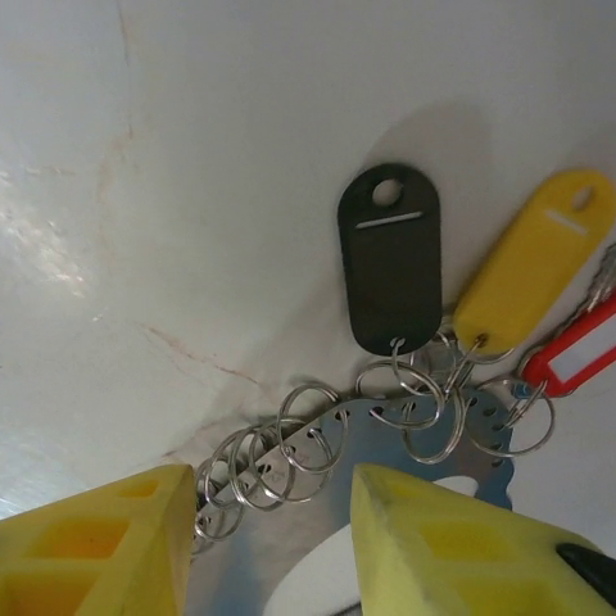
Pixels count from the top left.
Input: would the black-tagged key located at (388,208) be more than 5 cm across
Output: No.
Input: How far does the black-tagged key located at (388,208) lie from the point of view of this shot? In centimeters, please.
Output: 10.7 cm.
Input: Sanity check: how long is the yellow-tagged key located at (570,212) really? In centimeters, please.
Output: 4.9 cm.
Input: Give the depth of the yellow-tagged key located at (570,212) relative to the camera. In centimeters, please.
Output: 11.3 cm.
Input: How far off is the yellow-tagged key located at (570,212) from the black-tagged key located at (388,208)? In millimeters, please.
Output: 43 mm.
